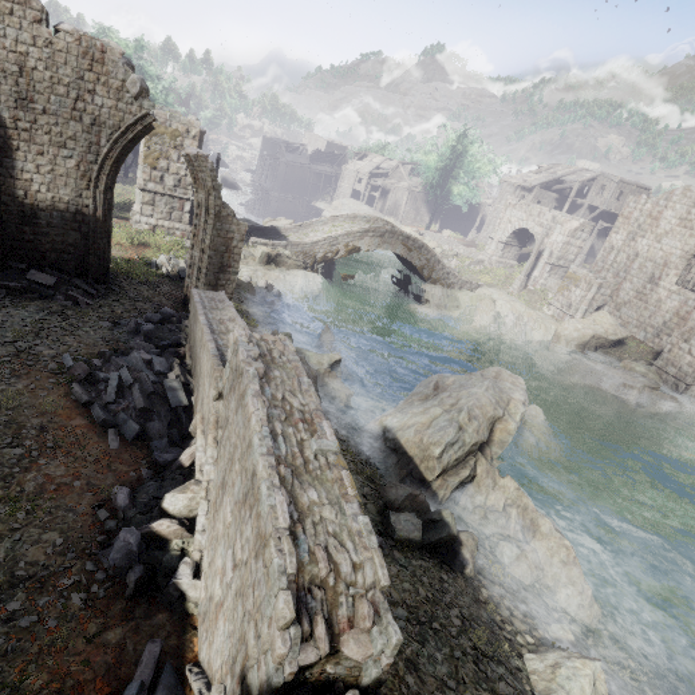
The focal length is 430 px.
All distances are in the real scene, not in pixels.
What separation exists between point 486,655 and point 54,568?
6372 millimetres

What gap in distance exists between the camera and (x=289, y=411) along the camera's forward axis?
4641 mm

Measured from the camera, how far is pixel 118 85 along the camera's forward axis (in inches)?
448

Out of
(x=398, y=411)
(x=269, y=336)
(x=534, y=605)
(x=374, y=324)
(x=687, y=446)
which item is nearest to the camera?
(x=269, y=336)

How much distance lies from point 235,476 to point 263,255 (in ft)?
74.6

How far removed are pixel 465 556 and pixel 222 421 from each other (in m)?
6.16

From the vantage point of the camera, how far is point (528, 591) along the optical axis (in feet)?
31.9

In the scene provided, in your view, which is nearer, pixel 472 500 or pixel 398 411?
pixel 472 500

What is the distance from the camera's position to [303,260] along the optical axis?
29.0 m

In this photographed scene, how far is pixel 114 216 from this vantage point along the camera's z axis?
75.7 feet

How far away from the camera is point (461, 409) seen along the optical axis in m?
12.0

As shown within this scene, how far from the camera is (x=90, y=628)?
4.53 metres

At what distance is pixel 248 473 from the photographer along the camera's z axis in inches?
159

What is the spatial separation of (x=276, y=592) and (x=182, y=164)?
23.8m

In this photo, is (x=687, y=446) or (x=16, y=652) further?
(x=687, y=446)

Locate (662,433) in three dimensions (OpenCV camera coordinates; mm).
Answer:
(15027, 4118, 21827)

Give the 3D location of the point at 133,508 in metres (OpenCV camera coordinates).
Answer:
(-3.22, 2.40, 6.17)

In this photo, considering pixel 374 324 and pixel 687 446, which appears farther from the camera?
pixel 374 324

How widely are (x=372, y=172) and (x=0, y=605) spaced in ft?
256

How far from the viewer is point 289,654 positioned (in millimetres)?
2651

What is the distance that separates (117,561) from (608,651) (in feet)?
32.6

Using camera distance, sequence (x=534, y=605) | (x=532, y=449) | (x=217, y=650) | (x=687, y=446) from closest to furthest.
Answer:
(x=217, y=650), (x=534, y=605), (x=532, y=449), (x=687, y=446)

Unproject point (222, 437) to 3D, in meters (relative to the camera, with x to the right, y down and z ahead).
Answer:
(-1.68, 1.19, 5.60)
